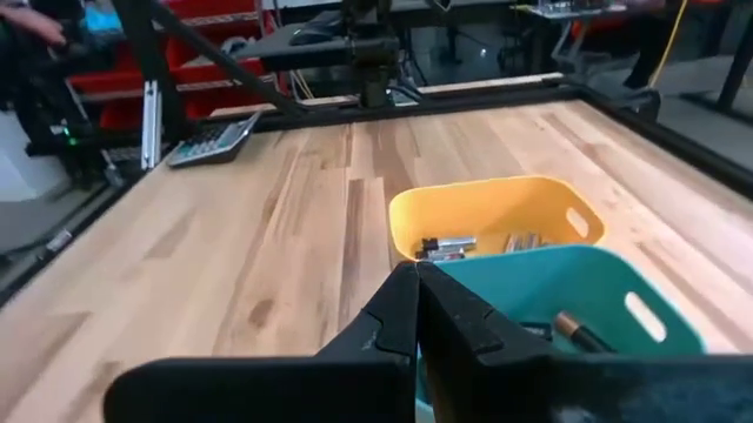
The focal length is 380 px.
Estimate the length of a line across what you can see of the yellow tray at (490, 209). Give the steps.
Real size ~ 16.0 cm
Edges: (390, 226), (591, 206)
Size in the image = sqrt((591 - 390)**2 + (226 - 206)**2) = 202 px
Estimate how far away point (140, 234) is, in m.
0.435
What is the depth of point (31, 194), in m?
2.438
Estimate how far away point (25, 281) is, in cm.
37.6
